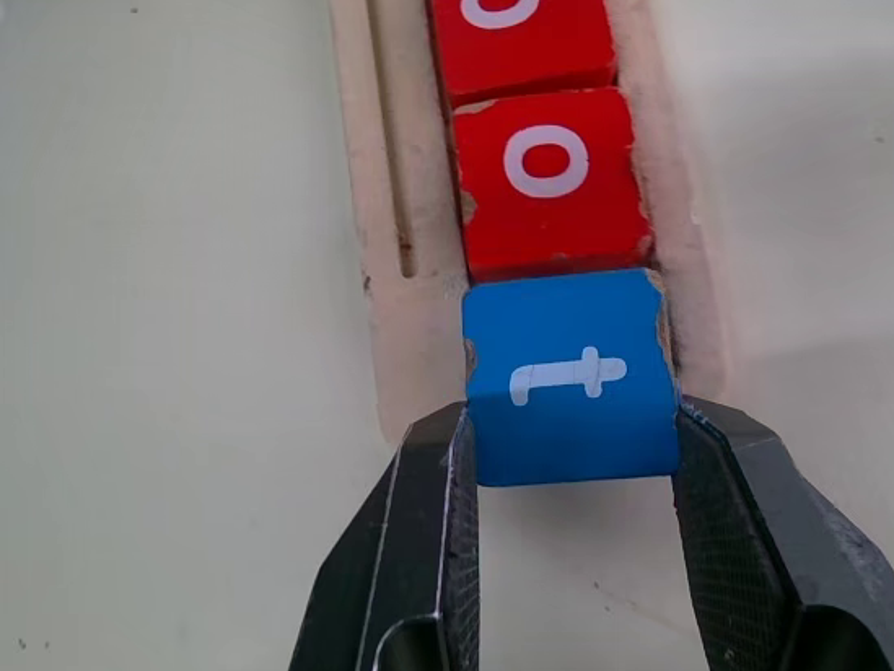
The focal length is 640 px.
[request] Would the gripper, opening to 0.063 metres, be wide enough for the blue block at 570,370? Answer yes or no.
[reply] Yes
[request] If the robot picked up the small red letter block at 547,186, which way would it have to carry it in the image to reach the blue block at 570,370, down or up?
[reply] down
